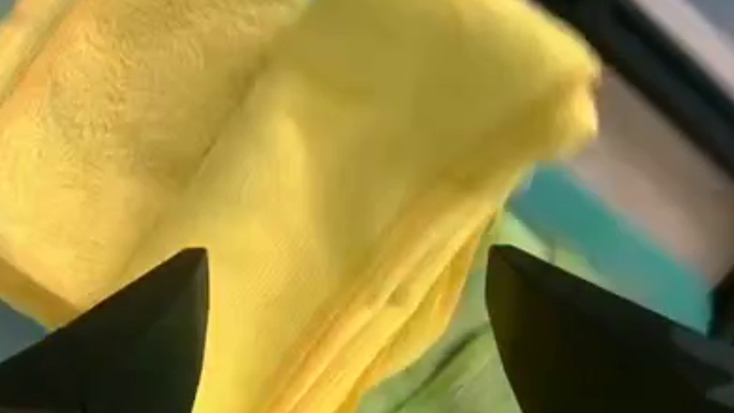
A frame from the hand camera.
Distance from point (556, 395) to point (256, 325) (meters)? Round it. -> Roughly 0.13 m
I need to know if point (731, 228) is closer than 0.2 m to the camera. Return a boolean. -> False
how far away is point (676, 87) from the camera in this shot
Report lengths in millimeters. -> Roughly 273 mm
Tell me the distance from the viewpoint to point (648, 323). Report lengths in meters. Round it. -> Roughly 0.08 m
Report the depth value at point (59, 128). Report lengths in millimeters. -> Roughly 194 mm
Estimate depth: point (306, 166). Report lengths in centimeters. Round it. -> Roughly 19 cm
